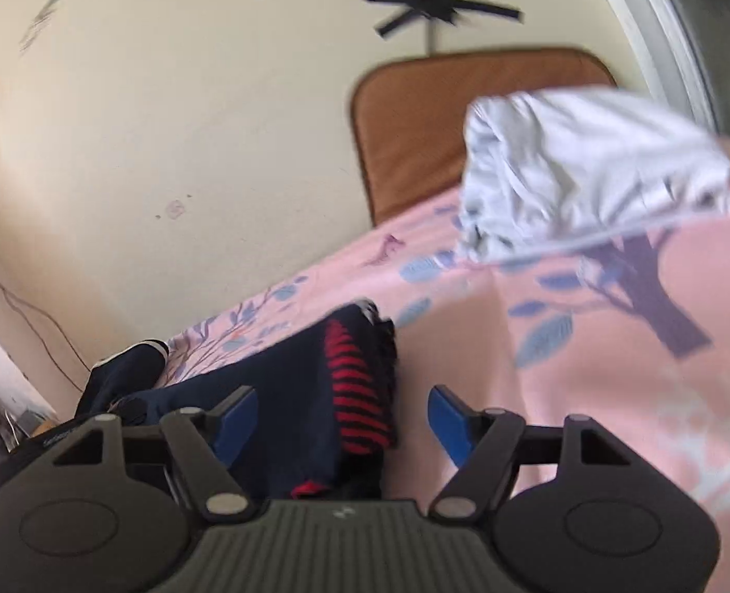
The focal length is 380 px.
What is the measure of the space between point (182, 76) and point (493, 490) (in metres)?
0.563

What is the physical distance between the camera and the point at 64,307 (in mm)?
636

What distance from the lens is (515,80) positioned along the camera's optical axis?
40.3 centimetres

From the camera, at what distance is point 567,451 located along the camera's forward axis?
0.239 feet

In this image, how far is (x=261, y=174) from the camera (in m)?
0.497

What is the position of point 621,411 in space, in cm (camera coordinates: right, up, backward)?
(12.7, -5.3, -15.3)

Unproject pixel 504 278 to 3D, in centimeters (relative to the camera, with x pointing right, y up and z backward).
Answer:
(10.3, 1.4, -27.5)

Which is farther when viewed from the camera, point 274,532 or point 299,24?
point 299,24

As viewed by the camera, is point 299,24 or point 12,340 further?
point 12,340

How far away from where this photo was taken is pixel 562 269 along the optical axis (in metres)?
0.245

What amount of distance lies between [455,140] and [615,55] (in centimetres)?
28.3

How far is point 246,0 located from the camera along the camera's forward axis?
1.224ft

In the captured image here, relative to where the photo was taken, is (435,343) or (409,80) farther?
(409,80)

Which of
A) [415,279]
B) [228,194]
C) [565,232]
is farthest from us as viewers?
[228,194]

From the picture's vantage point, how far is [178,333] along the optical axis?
0.649m

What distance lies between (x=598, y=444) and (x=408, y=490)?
13.3 cm

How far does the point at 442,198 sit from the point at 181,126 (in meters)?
0.368

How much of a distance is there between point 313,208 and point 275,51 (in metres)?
0.224

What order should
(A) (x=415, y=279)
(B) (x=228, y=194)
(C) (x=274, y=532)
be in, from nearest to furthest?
(C) (x=274, y=532)
(A) (x=415, y=279)
(B) (x=228, y=194)

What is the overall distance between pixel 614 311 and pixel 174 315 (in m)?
0.649

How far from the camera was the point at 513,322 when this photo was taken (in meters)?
0.239

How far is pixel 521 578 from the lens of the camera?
4.2 centimetres

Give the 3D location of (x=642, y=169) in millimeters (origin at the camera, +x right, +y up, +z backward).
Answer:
(198, 93, -214)
